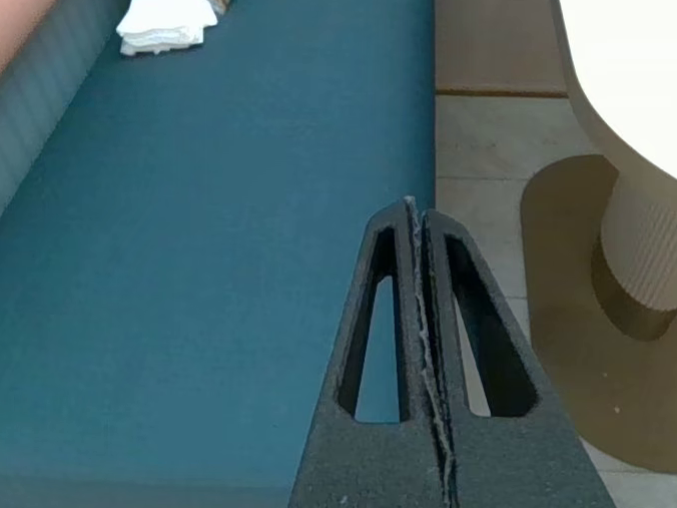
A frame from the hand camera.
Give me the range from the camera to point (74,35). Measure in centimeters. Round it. 94 cm.
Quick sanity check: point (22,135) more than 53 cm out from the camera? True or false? True.
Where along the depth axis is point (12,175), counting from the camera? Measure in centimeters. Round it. 82 cm.
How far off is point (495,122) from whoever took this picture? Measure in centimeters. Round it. 158 cm.
